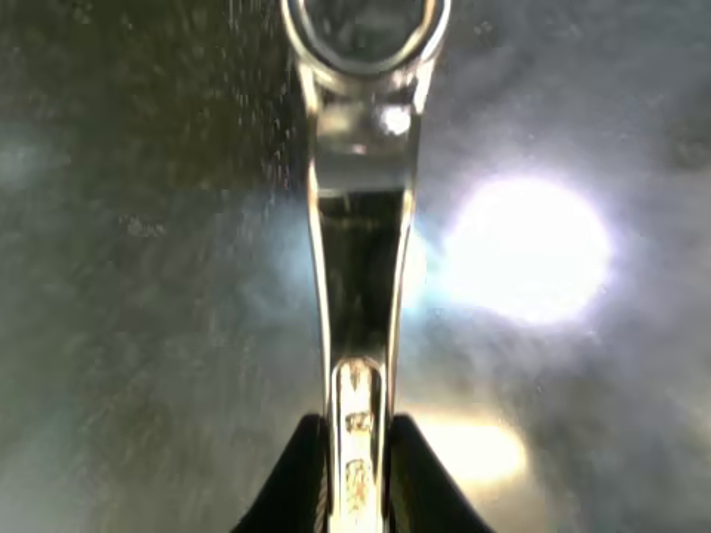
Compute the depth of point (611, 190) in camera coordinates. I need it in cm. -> Around 17.6 centimeters.
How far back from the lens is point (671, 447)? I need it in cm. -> Around 22.4 centimeters.
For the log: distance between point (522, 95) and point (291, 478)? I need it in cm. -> Around 14.4 centimeters.
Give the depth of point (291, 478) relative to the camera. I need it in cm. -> Around 7.2 centimeters.
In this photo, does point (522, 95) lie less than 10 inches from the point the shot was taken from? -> Yes.
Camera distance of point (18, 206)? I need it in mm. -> Around 172 millimeters.
